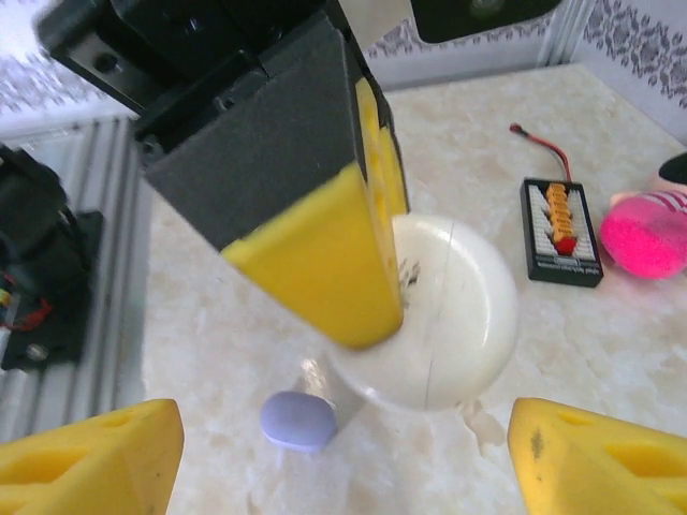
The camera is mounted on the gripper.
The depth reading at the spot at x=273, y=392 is 37 centimetres.
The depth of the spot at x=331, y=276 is 9 centimetres.
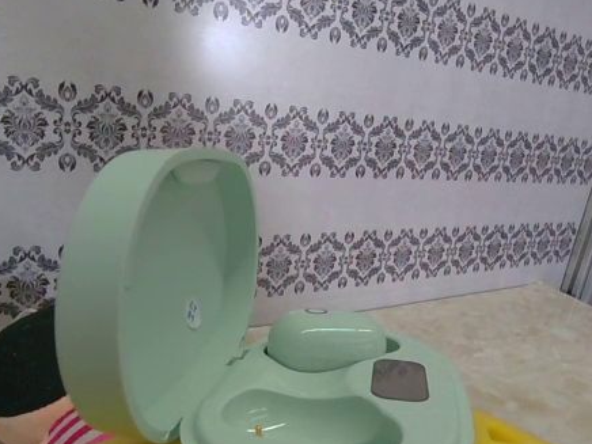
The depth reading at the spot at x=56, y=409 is 32 centimetres.
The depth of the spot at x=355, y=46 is 54 centimetres.
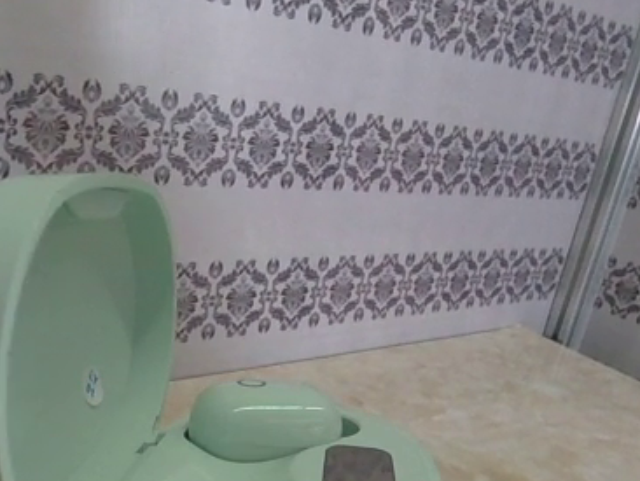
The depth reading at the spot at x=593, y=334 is 92 centimetres.
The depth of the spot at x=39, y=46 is 43 centimetres.
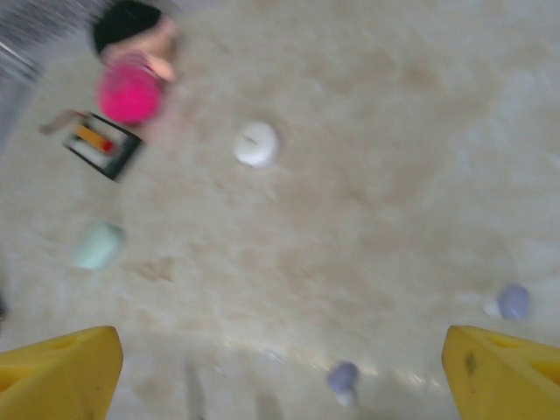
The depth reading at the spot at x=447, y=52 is 32 centimetres.
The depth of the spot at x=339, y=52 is 38 centimetres.
